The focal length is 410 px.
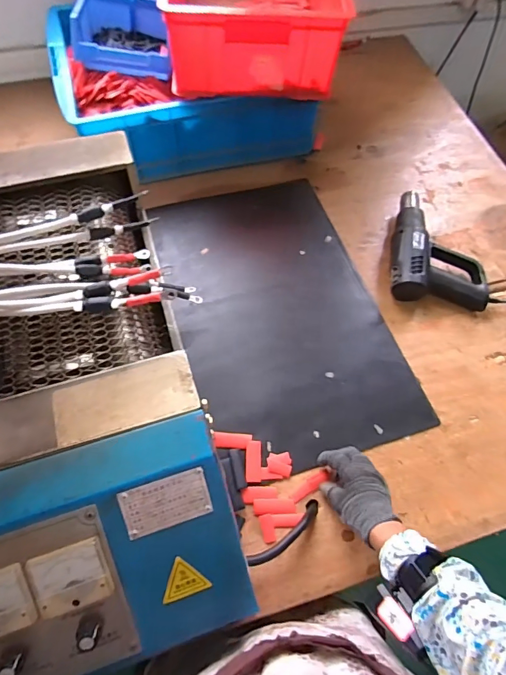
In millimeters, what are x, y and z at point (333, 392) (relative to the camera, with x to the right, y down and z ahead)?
(134, 91, 677)

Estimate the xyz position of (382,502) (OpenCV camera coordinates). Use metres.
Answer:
(0.167, 0.211, 0.525)

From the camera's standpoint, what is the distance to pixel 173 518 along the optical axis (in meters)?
0.402

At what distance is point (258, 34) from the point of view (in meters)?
0.644

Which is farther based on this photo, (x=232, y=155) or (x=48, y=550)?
(x=232, y=155)

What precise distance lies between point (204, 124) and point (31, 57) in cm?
54.2

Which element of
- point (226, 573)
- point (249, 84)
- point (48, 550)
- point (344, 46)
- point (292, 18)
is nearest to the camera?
point (48, 550)

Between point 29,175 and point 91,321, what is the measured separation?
241 millimetres

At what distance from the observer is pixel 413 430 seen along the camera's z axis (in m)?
0.655

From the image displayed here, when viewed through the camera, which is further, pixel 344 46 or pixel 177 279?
pixel 344 46

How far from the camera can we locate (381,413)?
66.4 centimetres

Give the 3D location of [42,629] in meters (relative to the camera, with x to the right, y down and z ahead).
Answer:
(-0.199, 0.275, 0.386)

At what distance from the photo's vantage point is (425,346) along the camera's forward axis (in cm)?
73.1

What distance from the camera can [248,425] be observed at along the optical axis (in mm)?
648

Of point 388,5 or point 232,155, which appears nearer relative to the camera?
point 232,155

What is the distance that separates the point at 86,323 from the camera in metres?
0.489

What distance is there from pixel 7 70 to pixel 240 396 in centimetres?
97.0

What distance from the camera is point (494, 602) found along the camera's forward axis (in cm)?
37.5

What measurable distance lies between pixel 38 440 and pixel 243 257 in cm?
50.6

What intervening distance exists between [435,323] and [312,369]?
0.254 m

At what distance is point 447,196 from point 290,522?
2.417 ft

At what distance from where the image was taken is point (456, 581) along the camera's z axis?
401 millimetres

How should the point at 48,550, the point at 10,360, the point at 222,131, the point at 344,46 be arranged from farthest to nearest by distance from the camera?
1. the point at 344,46
2. the point at 222,131
3. the point at 10,360
4. the point at 48,550
